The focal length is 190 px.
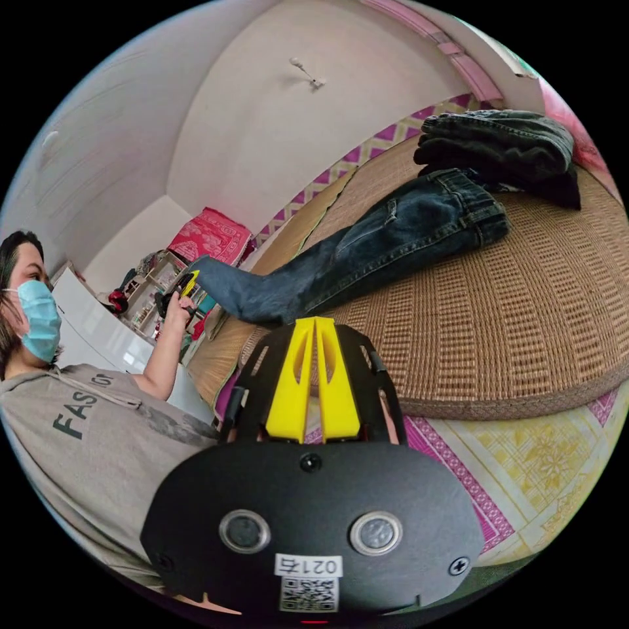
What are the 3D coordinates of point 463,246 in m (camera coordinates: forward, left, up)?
(0.265, -0.269, 0.139)

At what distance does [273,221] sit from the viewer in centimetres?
263.8

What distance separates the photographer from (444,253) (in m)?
0.290

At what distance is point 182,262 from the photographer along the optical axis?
2626mm

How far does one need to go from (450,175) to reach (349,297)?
1.268 feet

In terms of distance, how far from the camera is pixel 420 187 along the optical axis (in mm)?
364

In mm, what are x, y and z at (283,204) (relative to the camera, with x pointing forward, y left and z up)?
(2327, 475, 1665)

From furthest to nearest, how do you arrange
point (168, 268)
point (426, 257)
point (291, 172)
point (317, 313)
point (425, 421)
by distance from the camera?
point (168, 268) > point (291, 172) > point (317, 313) > point (426, 257) > point (425, 421)

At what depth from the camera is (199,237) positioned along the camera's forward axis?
260.0 cm

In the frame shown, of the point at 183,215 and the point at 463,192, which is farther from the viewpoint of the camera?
the point at 183,215

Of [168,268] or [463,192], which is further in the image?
[168,268]

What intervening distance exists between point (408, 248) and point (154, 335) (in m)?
3.618

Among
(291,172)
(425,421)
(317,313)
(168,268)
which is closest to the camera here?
(425,421)

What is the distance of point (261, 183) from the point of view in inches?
83.66

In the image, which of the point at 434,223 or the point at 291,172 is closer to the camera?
the point at 434,223

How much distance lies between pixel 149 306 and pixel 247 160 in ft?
9.030

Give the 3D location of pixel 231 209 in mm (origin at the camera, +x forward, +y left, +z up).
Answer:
(2637, 1436, 1894)

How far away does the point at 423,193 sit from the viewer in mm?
347

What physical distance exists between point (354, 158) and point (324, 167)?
37.5 cm

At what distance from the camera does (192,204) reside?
2.680 metres

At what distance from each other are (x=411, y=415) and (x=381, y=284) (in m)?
0.259

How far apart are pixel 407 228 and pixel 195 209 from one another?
407.1 cm

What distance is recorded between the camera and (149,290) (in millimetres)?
2450
